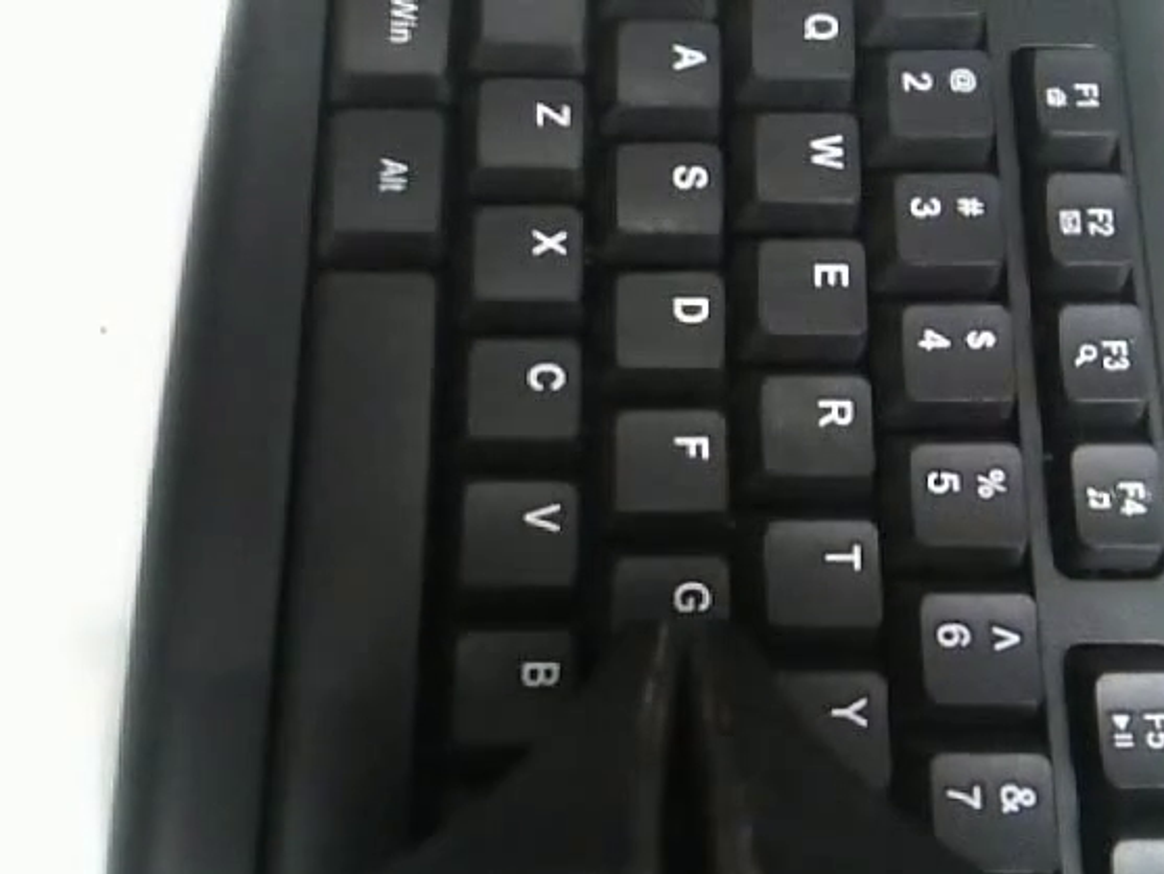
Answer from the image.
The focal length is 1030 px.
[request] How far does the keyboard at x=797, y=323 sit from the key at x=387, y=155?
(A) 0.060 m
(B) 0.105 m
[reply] A
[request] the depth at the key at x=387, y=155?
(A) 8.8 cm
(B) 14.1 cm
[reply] B
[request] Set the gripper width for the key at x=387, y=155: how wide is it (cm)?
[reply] 1.6 cm
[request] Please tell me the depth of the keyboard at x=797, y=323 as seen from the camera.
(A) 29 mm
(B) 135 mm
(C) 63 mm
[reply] B
